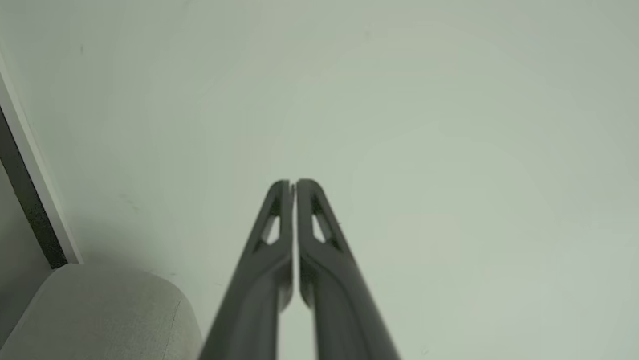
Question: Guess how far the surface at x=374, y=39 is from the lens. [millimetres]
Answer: 555 mm

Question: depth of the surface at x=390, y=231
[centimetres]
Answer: 77.0 cm

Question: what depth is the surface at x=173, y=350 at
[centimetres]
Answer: 59.8 cm

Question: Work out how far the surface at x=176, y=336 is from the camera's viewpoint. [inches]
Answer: 24.3 in

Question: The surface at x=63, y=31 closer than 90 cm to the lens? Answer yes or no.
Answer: yes

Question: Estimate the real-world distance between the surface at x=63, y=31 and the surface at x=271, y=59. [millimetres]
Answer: 304 mm

